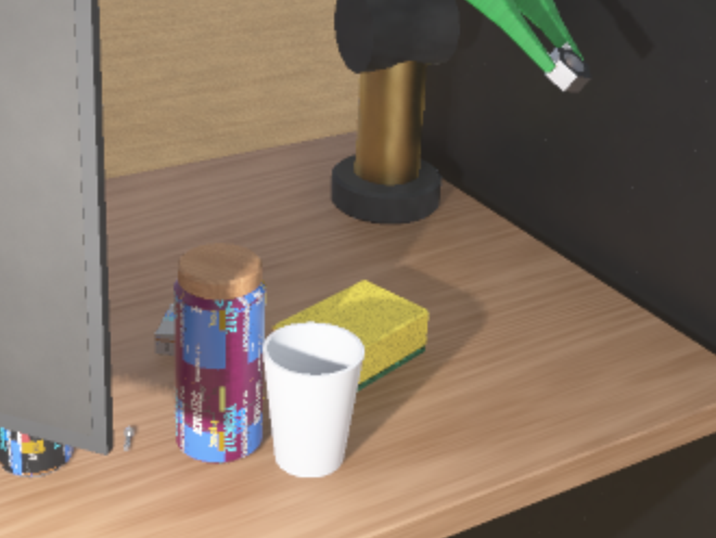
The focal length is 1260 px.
Give an estimate of the distance between the jar at column 220, row 352 and the cup at column 311, row 400. -> Approx. 7.1 centimeters
Please compute the straight-line distance between the surface at column 632, row 265 and the surface at column 400, row 137. -> Approx. 26.1 centimeters
The surface at column 400, row 137 or the jar at column 220, row 352, which one's closer? -> The jar at column 220, row 352
Which has more distance from the camera: the cup at column 311, row 400 or the surface at column 50, row 250? -> The cup at column 311, row 400
